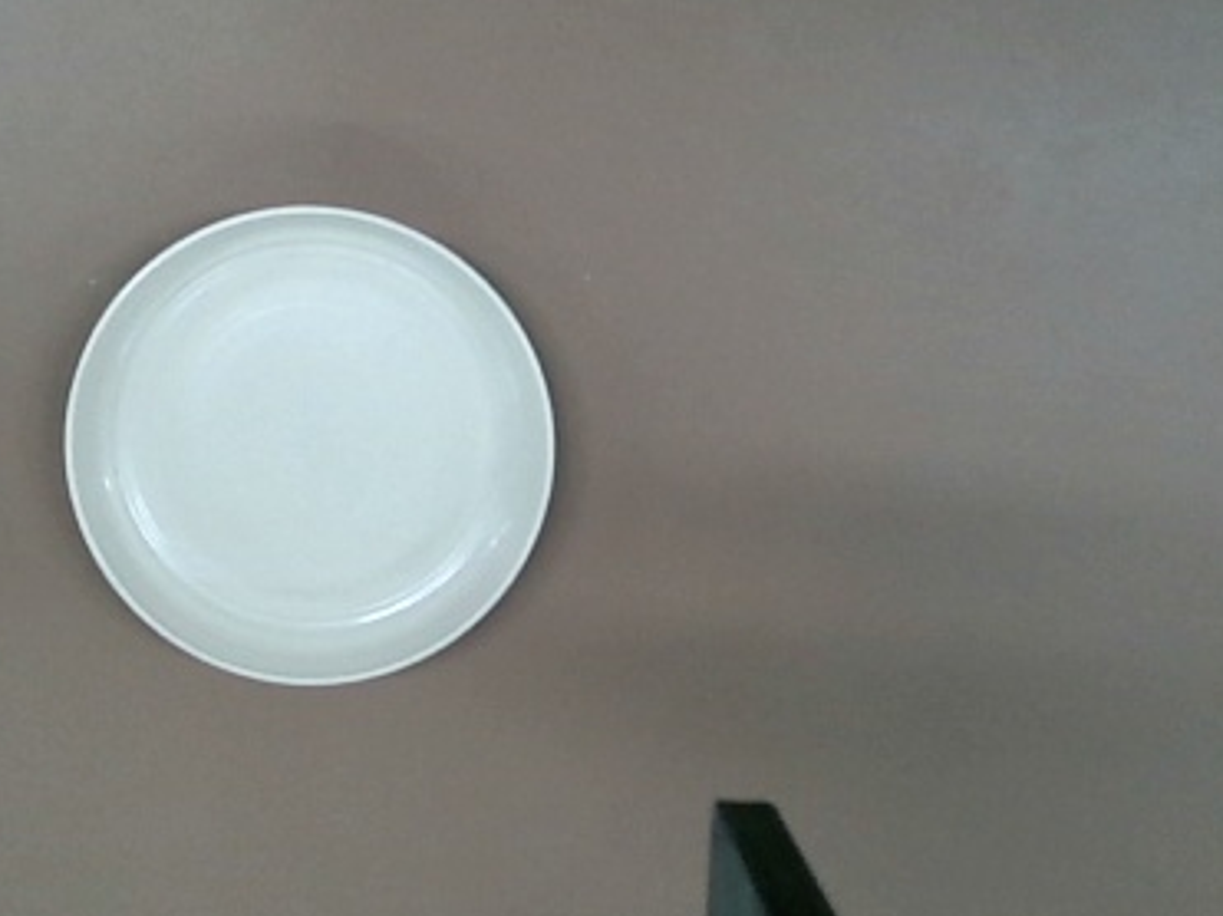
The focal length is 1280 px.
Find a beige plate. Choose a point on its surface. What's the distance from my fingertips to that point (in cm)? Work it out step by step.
Where the fingertips would meet: at (346, 828), depth ≈ 16.4 cm
Beige plate: at (314, 446), depth ≈ 53.7 cm
Forward = object depth - fingertip depth = 53.7 - 16.4 = 37.3 cm
Right of the fingertips ≈ -3.8 cm
Down from the fingertips ≈ -2.5 cm
Distance = √(forward² + right² + down²) = √(37.3² + (-3.8)² + (-2.5)²) = 37.6 cm
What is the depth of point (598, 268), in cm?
53.4
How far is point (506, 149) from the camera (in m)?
0.527
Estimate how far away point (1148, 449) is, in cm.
54.6
